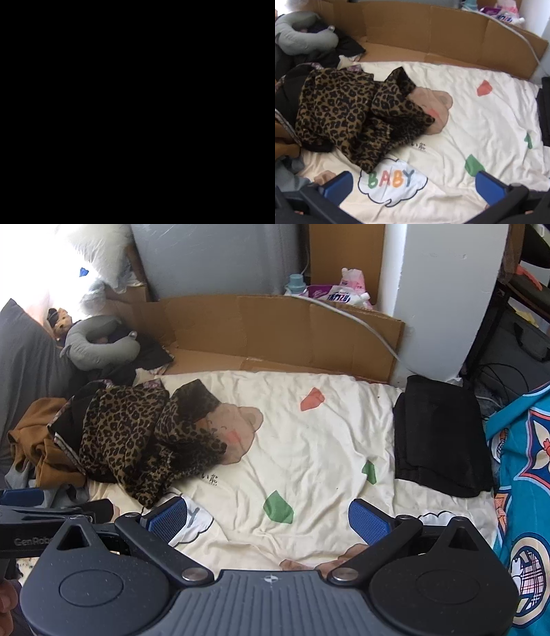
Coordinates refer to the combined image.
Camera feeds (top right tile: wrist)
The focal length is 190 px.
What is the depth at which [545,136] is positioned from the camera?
1.707ft

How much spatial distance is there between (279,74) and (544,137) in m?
0.970

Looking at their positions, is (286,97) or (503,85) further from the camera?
(503,85)

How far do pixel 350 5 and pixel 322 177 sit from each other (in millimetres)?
667

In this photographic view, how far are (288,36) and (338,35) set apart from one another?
0.251m

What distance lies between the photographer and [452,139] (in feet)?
1.744

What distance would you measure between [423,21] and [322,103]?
1.566 feet

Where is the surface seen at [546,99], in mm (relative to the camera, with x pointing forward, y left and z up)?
(575, -499, 54)

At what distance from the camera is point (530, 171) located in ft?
1.527

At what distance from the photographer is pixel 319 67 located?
557 millimetres

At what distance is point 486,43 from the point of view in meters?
0.640

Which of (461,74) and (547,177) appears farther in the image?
(461,74)

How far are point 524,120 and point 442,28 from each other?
0.451 m

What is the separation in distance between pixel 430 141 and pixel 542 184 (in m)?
0.375

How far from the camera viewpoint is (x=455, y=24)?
2.088 feet

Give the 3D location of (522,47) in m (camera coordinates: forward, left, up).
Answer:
(0.577, -0.399, 0.243)

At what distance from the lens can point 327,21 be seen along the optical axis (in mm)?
745

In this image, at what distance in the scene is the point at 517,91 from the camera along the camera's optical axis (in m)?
0.621

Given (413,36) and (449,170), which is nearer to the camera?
(449,170)

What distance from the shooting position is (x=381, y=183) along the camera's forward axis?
0.456m

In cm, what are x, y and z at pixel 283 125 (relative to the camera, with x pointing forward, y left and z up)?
(41.0, 33.9, -3.0)
